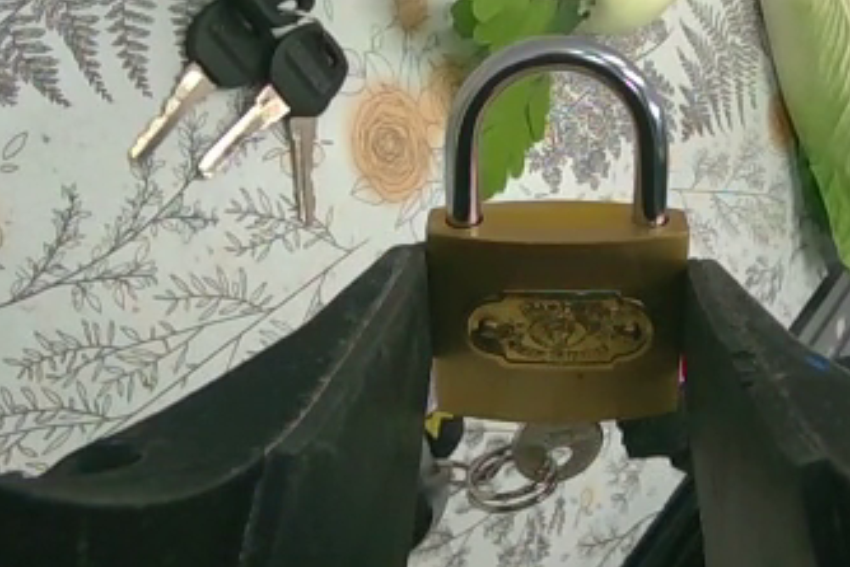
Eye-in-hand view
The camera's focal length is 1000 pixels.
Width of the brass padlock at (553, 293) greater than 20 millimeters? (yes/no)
yes

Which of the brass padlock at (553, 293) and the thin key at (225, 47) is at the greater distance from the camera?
The thin key is more distant.

